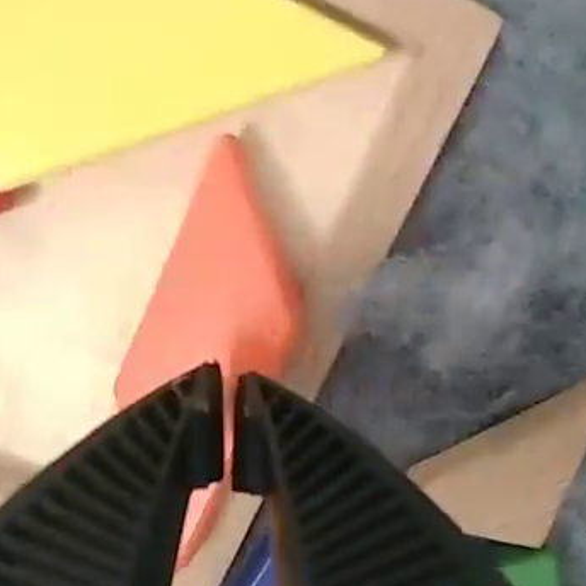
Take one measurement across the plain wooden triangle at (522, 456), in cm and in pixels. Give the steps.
Actual size ≈ 2.1 cm
Edge pixels: (505, 421), (554, 520)
Size in pixels = √((554 - 505)² + (520 - 421)²) = 110 px
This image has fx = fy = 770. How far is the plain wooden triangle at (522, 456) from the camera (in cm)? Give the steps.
Depth = focal length × actual size / size in pixels = 770 × 2.1 / 110 = 14.7 cm
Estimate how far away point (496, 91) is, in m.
0.136
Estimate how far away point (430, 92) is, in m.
0.127
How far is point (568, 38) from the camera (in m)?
0.135
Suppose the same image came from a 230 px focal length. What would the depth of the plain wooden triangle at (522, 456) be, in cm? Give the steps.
Depth = focal length × actual size / size in pixels = 230 × 2.1 / 110 = 4.4 cm
